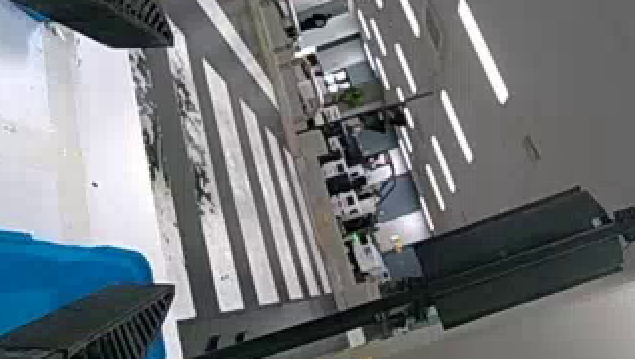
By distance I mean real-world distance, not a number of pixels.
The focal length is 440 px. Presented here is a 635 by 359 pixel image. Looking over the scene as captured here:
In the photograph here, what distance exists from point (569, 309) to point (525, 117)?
2511mm

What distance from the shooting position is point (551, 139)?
3759 mm

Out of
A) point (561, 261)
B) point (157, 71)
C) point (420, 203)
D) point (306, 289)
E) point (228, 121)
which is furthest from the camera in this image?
point (420, 203)

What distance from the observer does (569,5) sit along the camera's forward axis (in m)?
2.837

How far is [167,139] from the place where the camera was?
2699 millimetres

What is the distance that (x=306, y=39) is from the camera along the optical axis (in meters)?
7.948

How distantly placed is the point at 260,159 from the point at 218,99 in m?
1.016

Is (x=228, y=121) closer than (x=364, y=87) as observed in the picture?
Yes

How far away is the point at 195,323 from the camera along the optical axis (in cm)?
231.9

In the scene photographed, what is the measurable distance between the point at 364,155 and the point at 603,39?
6.218 metres

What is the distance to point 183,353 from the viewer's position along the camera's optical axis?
83.74 inches

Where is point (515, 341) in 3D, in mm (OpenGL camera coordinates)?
(980, -806, -2151)

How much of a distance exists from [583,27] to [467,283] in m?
2.192

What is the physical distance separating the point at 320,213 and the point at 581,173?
4750 millimetres

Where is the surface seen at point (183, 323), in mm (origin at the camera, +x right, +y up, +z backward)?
(-663, -719, -2212)

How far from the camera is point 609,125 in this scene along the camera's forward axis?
9.319 feet

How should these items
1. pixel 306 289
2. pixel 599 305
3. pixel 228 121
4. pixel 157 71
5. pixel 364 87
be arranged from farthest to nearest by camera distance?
pixel 364 87 → pixel 306 289 → pixel 228 121 → pixel 157 71 → pixel 599 305

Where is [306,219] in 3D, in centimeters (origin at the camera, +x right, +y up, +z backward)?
(-15.8, -59.0, -650.1)

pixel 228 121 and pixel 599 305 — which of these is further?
pixel 228 121

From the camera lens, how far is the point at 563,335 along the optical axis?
2.111 m

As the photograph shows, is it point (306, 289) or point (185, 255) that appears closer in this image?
point (185, 255)

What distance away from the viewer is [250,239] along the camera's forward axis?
3.653 metres

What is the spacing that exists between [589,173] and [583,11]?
126.4 centimetres
